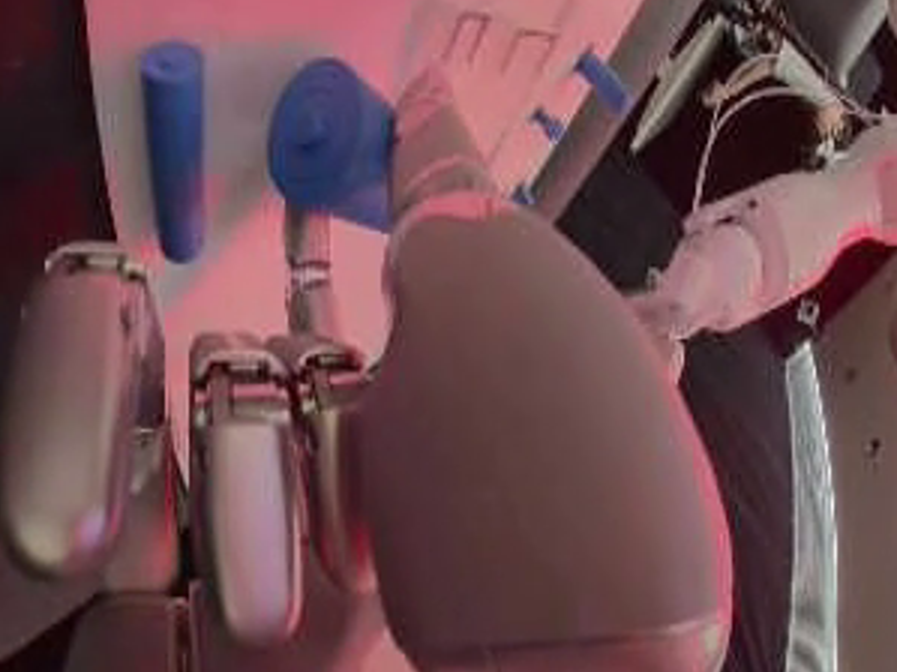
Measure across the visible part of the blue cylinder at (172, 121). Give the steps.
Physical span ≈ 4.7 cm
Opposite edges: (169, 43), (180, 261)
Span in pixels = √((180 − 169)² + (261 − 43)²) = 218 px
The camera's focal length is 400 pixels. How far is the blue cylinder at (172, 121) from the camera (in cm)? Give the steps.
Distance = focal length × physical span ÷ span in pixels = 400 × 4.7 ÷ 218 = 8.6 cm
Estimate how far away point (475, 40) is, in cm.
13.9
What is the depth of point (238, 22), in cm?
8.8
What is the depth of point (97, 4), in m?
0.06
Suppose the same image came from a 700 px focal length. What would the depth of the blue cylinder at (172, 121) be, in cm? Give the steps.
Distance = focal length × physical span ÷ span in pixels = 700 × 4.7 ÷ 218 = 15.1 cm
